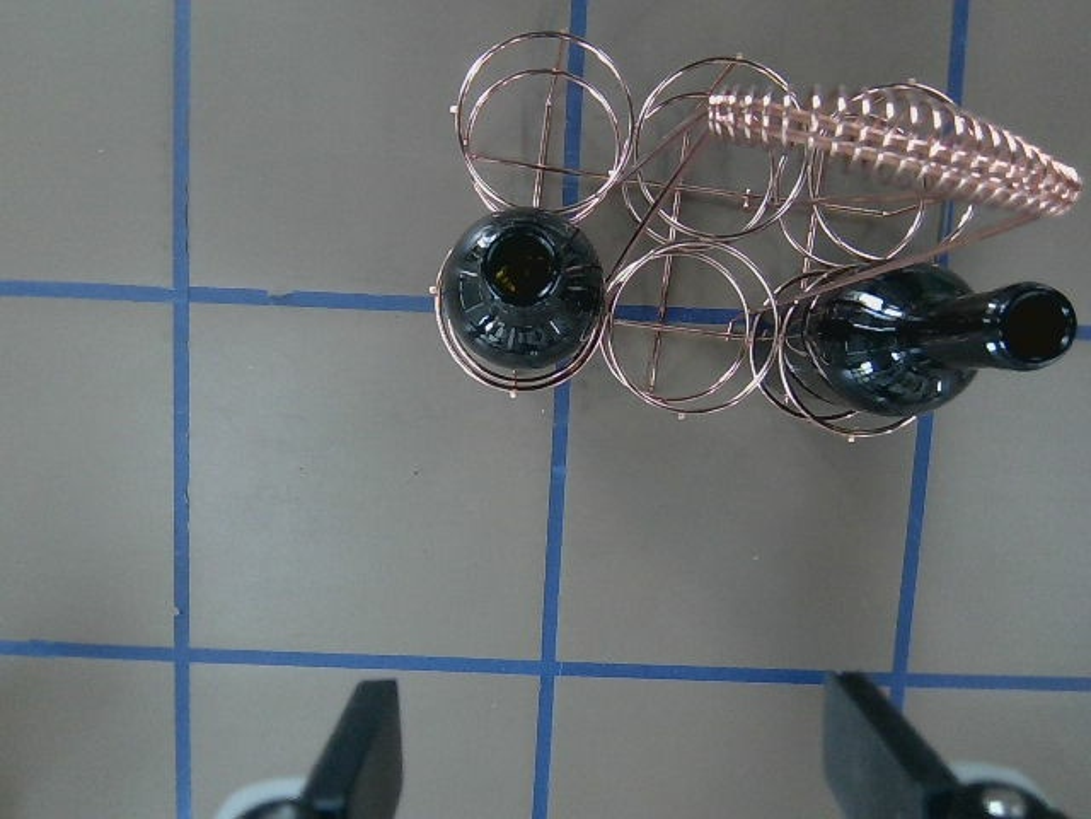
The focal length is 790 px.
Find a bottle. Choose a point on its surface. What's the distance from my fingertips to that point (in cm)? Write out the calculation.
Where the fingertips would meet: at (608, 701), depth ≈ 16.0 cm
Bottle: at (520, 280), depth ≈ 25.0 cm
Ahead = object depth − fingertip depth = 25.0 − 16.0 = 9.0 cm
Right of the fingertips ≈ -2.2 cm
Down from the fingertips ≈ -9.9 cm
Total distance = √(ahead² + right² + down²) = √(9.0² + (-2.2)² + (-9.9)²) = 13.6 cm
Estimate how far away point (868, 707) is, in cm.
12.6
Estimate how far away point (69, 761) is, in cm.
53.3
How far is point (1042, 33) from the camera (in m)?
0.487
